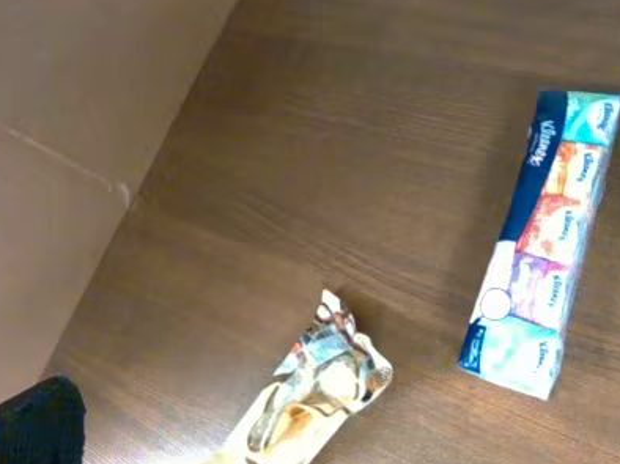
Operator: Does the long colourful tissue pack @ (513, 346) measure less than 4.1cm from side to side? Return a boolean.
Robot: false
Operator: In the real world, how long is the long colourful tissue pack @ (513, 346)?
Robot: 26.5cm
Operator: How far is the foil snack packet @ (334, 373) from me, looking through this camera?
Robot: 44.9cm
Operator: Please determine how far apart the long colourful tissue pack @ (513, 346) and the foil snack packet @ (334, 373) are.
Robot: 15.7cm
